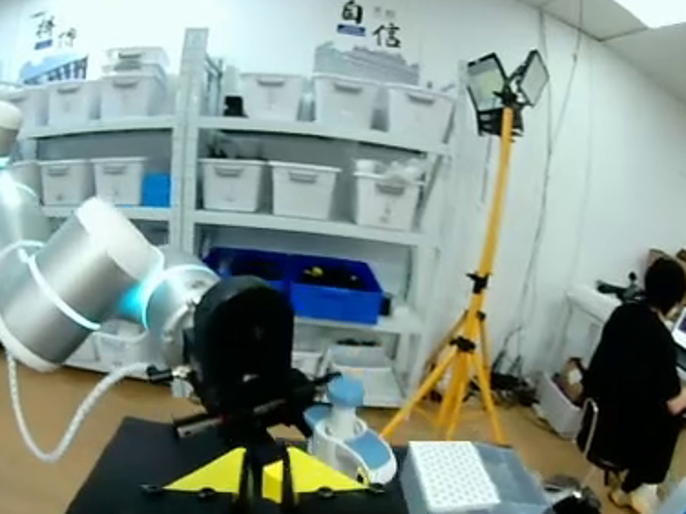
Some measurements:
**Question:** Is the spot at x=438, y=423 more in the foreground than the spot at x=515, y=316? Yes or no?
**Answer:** Yes.

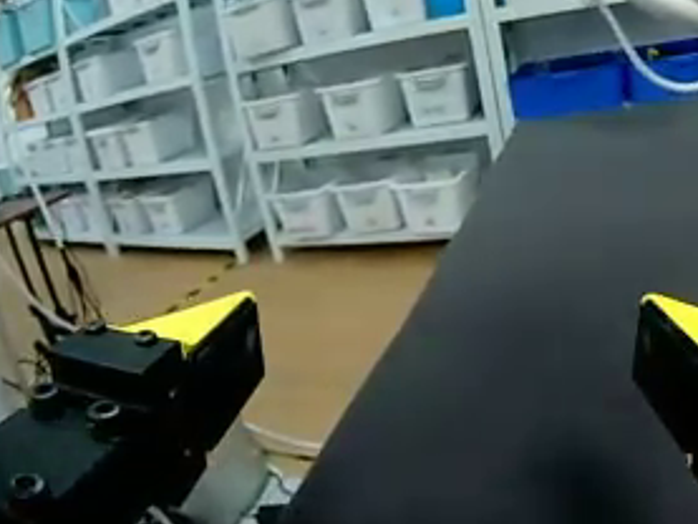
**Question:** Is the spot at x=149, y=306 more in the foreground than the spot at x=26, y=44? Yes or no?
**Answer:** Yes.

